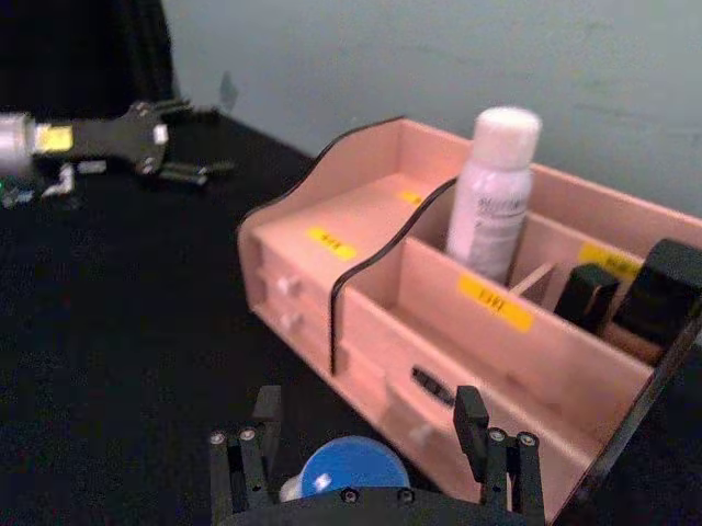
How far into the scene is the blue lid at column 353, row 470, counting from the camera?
21.6 cm from the camera.
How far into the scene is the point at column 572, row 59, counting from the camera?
36.1 cm from the camera.
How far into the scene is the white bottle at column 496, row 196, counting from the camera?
25.1 cm from the camera.
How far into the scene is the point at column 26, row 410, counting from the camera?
30.3 cm from the camera.
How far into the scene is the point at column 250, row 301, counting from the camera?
37.9 cm from the camera.
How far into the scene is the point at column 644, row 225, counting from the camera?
28.1 cm from the camera.
